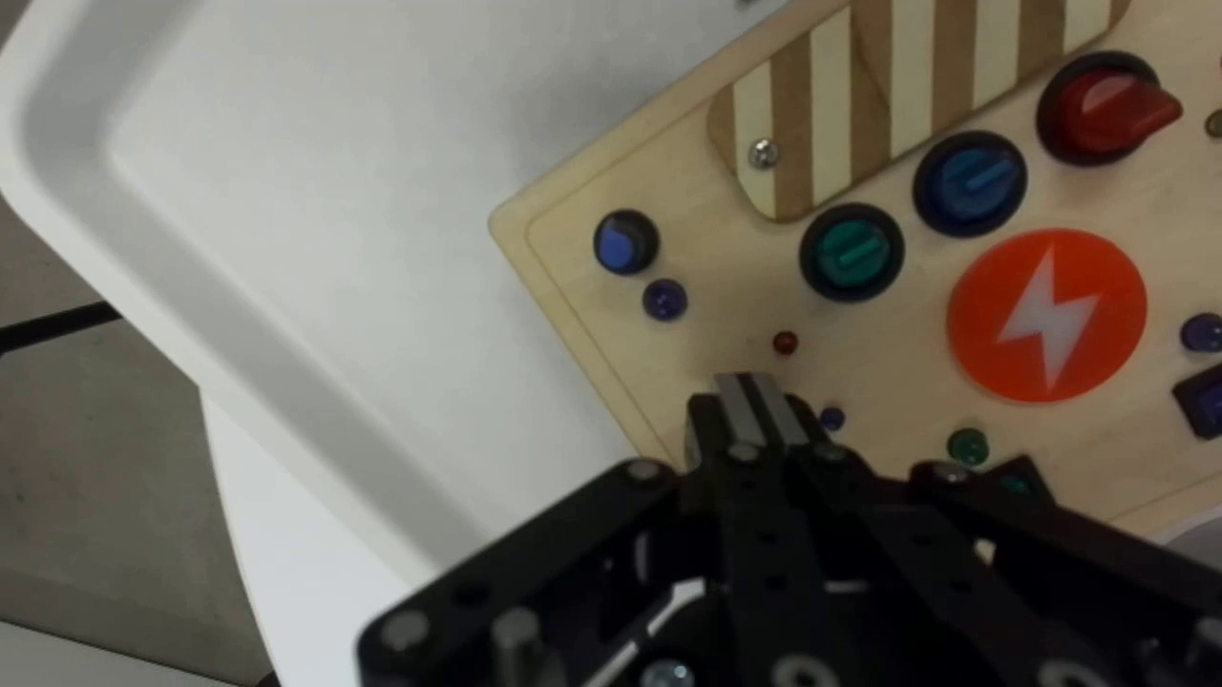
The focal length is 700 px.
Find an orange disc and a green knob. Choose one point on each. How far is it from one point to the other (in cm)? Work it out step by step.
Orange disc: pixel (1045, 313), depth ≈ 15.2 cm
Green knob: pixel (854, 246), depth ≈ 15.4 cm
Difference across the image ≈ 4.3 cm
Depth difference = 15.4 - 15.2 = 0.2 cm
Distance = √(difference across the image² + depth difference²) = √(4.3² + 0.2²) = 4.3 cm
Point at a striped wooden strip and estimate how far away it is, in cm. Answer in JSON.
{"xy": [905, 63], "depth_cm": 14.2}
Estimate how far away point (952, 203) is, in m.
0.148
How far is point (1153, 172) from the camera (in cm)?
14.4
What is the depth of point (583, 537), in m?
0.104
